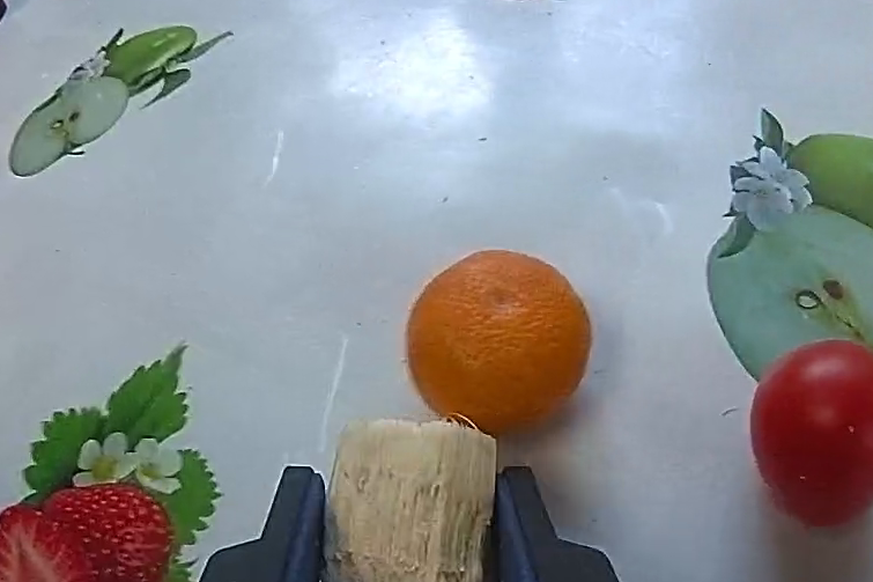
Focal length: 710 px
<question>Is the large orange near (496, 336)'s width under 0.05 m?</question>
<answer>Yes</answer>
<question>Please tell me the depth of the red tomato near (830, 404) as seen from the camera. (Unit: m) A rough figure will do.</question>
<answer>0.10 m</answer>
